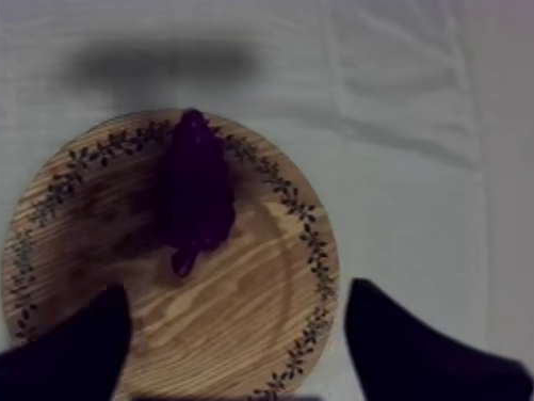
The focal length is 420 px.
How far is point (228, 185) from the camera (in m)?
0.327
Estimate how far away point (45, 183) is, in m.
0.310
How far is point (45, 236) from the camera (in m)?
0.311
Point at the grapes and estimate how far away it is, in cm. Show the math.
Pixel: (197, 192)
Edges: (190, 110), (198, 254)
Apparent size = sqrt((198 - 190)^2 + (254 - 110)^2) = 144 px
True size ≈ 11.3 cm
Depth = focal length * true size / apparent size = 420 * 11.3 / 144 = 33.0 cm
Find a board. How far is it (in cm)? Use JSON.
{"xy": [248, 320], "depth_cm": 36.7}
